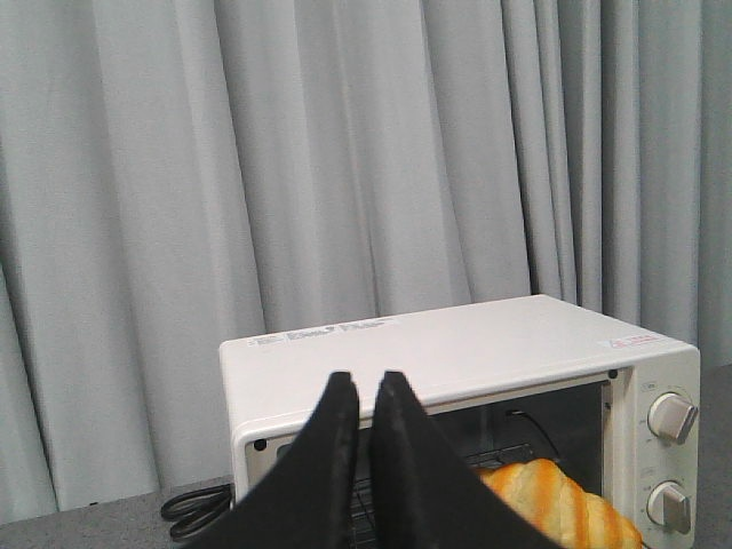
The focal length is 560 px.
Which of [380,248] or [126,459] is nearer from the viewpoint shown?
[126,459]

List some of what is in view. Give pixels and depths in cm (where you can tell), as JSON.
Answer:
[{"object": "bread", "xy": [561, 503], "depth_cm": 39.8}, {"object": "oven", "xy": [458, 349], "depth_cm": 46.6}, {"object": "black cable", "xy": [201, 508]}]

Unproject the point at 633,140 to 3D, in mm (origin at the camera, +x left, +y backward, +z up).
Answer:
(-396, -845, 166)

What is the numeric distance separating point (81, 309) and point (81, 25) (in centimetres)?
30.3

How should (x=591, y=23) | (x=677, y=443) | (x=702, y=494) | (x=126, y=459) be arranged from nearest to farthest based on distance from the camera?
(x=677, y=443) < (x=702, y=494) < (x=126, y=459) < (x=591, y=23)

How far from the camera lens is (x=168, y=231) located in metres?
0.664

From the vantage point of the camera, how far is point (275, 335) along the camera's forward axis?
53.4 centimetres

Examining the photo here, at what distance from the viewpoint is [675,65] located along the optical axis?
2.790ft

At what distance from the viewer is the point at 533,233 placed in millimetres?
817

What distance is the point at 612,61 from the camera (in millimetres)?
831

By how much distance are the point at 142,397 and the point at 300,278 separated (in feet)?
0.749

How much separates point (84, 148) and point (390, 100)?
1.161 feet

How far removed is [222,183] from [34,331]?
24.9cm

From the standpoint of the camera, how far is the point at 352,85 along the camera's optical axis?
70.9 cm

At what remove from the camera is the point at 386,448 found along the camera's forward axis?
3.39 inches

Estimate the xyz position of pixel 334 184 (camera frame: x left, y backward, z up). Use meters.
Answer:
(0.040, -0.694, 0.082)

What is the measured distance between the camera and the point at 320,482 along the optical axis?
73mm

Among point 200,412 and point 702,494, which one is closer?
point 702,494
